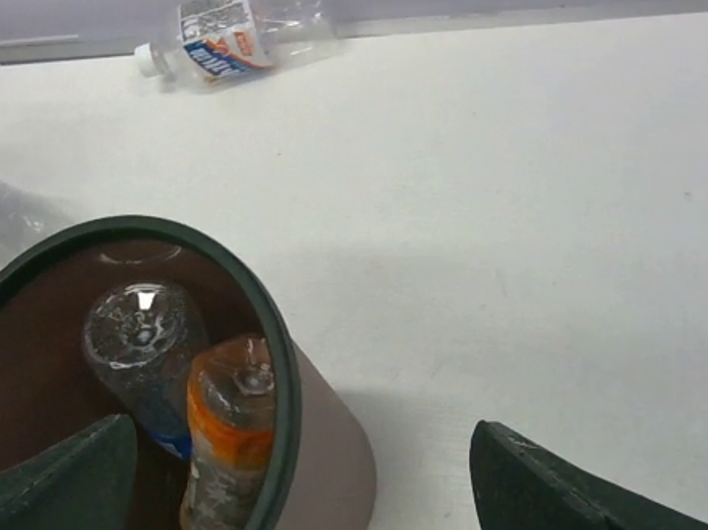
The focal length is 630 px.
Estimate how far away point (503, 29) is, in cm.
55.4
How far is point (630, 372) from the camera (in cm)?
44.0
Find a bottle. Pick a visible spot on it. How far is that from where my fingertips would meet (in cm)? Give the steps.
Where the fingertips would meet: at (299, 432), depth ≈ 14.9 cm
Bottle: at (242, 31), depth ≈ 56.9 cm
Forward = object depth − fingertip depth = 56.9 − 14.9 = 42.0 cm
Right of the fingertips ≈ -6.0 cm
Down from the fingertips ≈ -31.1 cm
Distance = √(forward² + right² + down²) = √(42.0² + (-6.0)² + (-31.1)²) = 52.6 cm
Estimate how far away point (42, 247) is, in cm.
30.5
